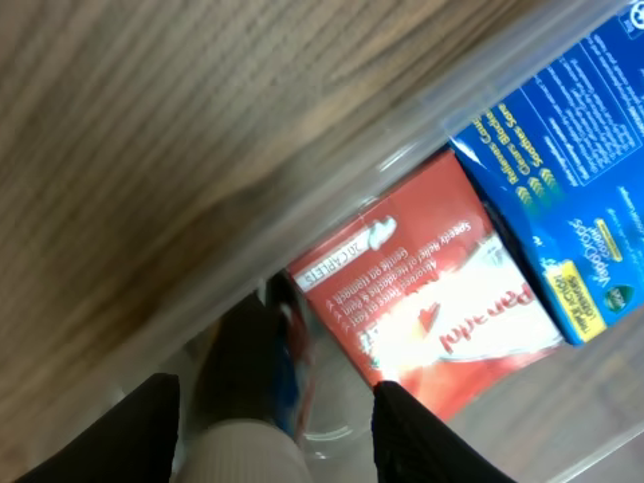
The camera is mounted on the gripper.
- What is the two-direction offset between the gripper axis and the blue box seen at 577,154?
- Move 0.104 m to the right and 0.035 m up.
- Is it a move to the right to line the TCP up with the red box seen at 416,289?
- Yes.
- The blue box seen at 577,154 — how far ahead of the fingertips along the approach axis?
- 0.075 m along the approach axis.
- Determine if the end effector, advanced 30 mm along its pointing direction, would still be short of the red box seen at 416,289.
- Yes.
